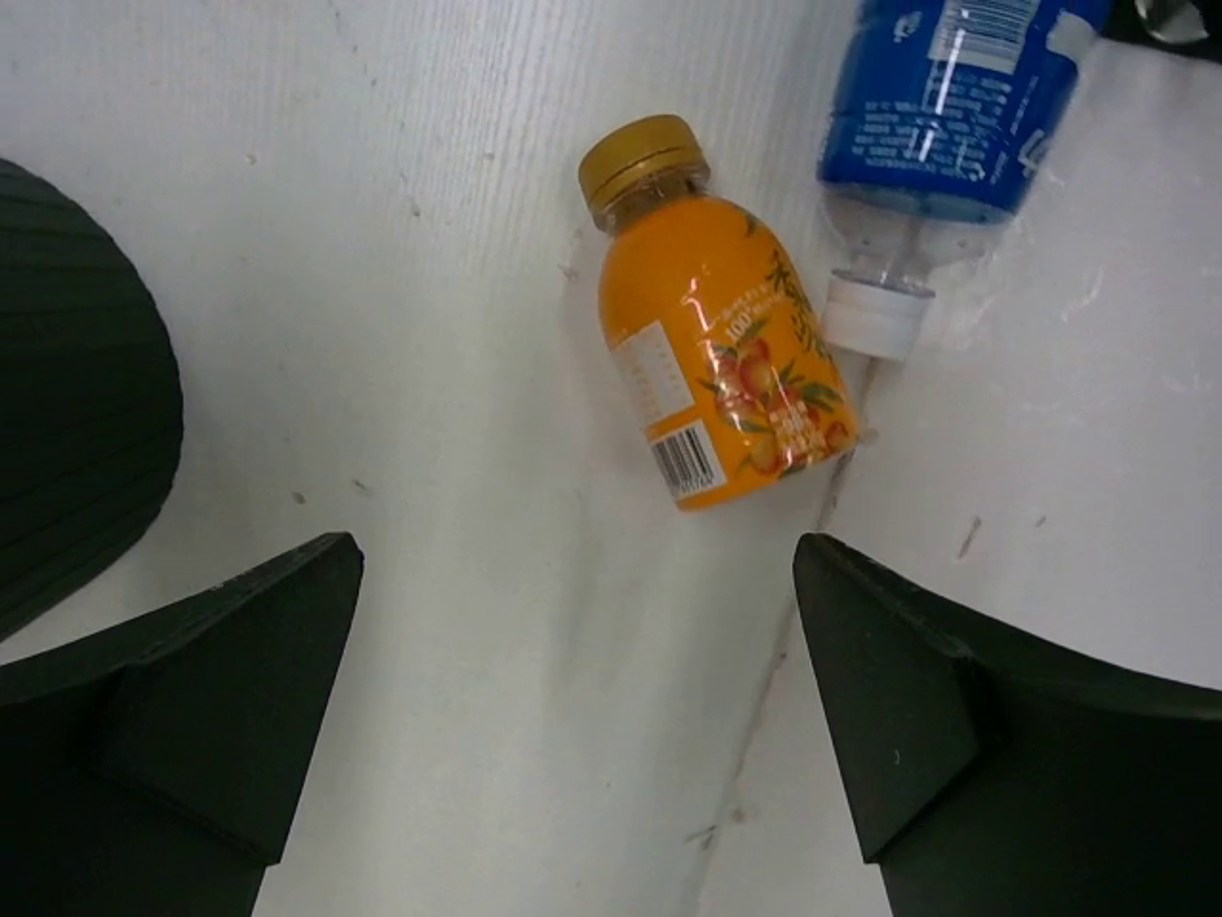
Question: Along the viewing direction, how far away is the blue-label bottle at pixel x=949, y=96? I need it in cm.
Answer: 19.3 centimetres.

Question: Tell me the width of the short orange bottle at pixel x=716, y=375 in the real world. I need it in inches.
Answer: 2.4 inches.

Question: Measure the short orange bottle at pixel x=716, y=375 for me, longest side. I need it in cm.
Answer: 11.5 centimetres.

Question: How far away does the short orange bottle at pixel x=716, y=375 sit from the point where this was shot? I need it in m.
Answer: 0.212 metres.

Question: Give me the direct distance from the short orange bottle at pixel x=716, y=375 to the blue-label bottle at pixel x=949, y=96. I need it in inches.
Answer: 3.7 inches.

